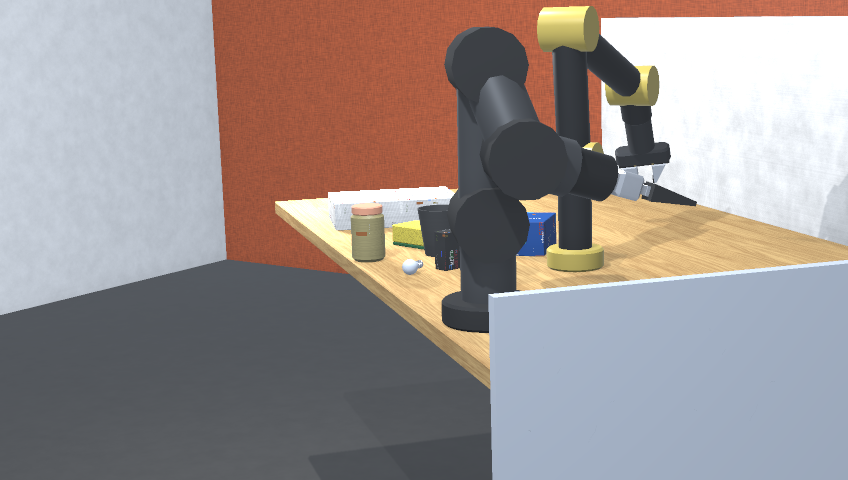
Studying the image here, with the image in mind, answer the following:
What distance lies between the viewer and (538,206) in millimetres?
2875

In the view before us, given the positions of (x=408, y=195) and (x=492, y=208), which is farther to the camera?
(x=408, y=195)

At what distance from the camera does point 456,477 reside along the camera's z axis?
322.6 centimetres

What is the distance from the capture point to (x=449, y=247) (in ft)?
7.189

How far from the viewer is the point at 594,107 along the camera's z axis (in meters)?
4.918

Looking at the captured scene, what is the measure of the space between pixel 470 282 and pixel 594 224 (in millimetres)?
878

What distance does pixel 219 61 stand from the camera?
6037 mm

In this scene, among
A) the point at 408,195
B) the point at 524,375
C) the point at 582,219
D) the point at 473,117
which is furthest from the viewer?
the point at 408,195

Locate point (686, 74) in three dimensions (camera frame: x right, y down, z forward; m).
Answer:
(0.586, -0.369, 2.838)

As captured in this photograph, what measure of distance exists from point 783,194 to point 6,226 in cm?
359.5

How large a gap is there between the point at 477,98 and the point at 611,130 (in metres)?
1.581

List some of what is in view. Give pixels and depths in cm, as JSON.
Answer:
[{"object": "jar", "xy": [367, 232], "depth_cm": 227.4}]

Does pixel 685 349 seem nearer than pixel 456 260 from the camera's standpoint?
Yes

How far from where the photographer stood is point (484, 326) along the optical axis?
1.762m

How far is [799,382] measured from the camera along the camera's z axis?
1669mm

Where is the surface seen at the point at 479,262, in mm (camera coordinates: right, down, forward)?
(78, 31, 1777)

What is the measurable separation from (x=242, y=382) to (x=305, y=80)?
2010 mm

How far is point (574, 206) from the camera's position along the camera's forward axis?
7.049 feet
